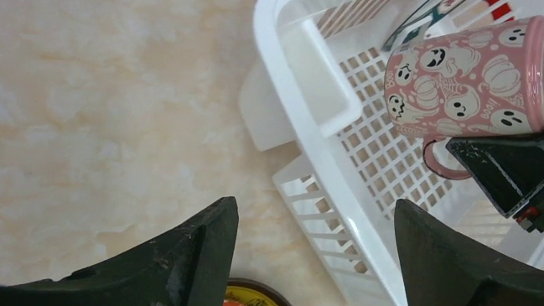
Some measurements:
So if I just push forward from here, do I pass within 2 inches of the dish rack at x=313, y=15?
yes
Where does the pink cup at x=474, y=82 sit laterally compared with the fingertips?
right 5 inches
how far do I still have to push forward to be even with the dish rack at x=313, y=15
8 inches
